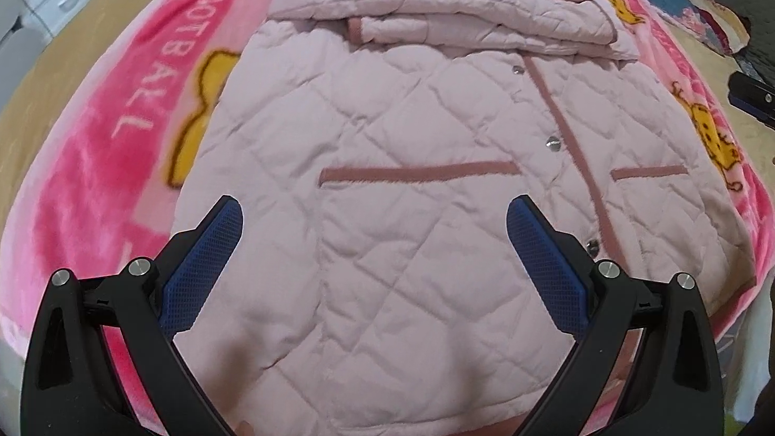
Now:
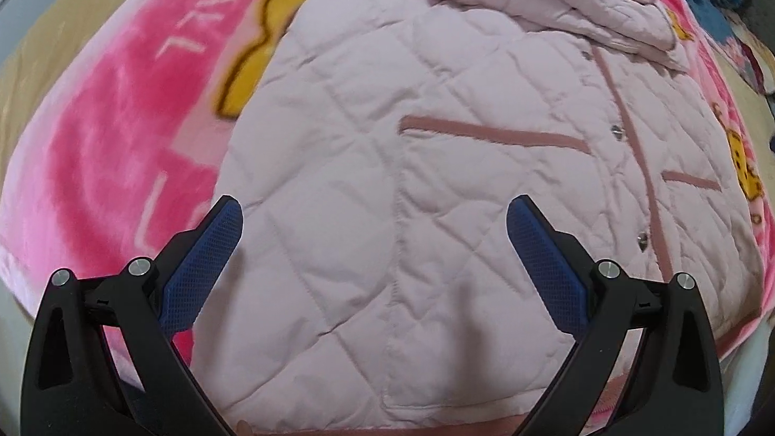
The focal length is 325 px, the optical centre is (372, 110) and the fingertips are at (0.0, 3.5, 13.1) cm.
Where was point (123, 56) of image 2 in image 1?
[84, 138]
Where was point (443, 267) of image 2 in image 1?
[363, 305]
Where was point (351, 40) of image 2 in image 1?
[272, 103]
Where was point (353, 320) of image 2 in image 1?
[291, 355]
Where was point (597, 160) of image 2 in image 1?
[528, 178]
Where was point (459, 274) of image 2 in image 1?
[380, 309]
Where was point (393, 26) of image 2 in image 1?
[313, 81]
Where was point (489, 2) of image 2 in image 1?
[408, 38]
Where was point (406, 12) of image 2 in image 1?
[326, 64]
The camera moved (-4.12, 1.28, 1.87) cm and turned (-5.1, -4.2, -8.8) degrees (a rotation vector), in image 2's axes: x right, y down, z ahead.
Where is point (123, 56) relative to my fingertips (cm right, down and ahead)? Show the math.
In image 1: (84, 138)
Lens distortion: too large to triangulate
Depth ≈ 22.1 cm
Right of the camera ≈ -21.9 cm
Down from the camera ≈ -4.8 cm
Offset = (right, down, depth) - fingertips = (-21.9, -4.8, 22.1) - (0.0, 3.5, 13.1) = (-21.9, -8.3, 9.0) cm
Would closing now pinch that exact spot? no
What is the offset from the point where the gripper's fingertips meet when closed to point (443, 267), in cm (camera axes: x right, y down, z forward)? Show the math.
In image 1: (363, 305)
Lens distortion: too large to triangulate
Depth ≈ 14.2 cm
Right of the camera ≈ 3.5 cm
Down from the camera ≈ 7.6 cm
Offset = (right, down, depth) - fingertips = (3.5, 7.6, 14.2) - (0.0, 3.5, 13.1) = (3.5, 4.1, 1.1) cm
Would closing now pinch that exact spot? no
